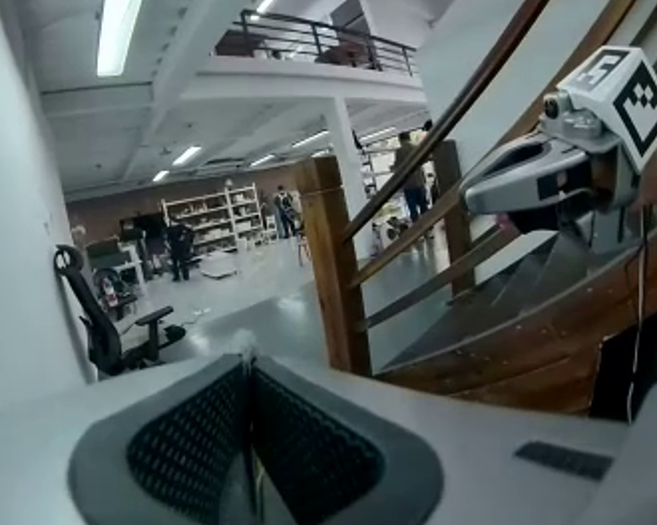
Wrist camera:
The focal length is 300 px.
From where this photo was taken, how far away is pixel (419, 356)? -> 1427 mm.
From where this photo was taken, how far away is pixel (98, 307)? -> 1357 mm.
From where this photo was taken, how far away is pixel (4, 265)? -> 542 mm.
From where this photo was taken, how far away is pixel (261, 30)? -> 3391 mm.
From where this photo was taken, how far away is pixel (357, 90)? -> 4240 mm.
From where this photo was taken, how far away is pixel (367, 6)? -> 4634 mm.
